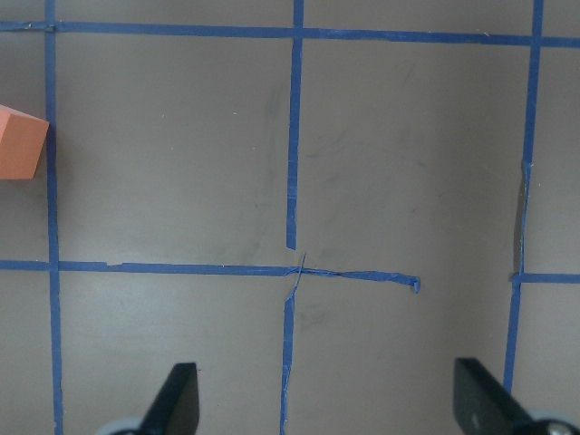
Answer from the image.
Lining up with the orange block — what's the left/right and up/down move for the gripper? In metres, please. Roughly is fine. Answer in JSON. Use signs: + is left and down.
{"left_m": 0.26, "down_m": -0.11}
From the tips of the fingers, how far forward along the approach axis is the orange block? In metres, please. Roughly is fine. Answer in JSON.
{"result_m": 0.23}
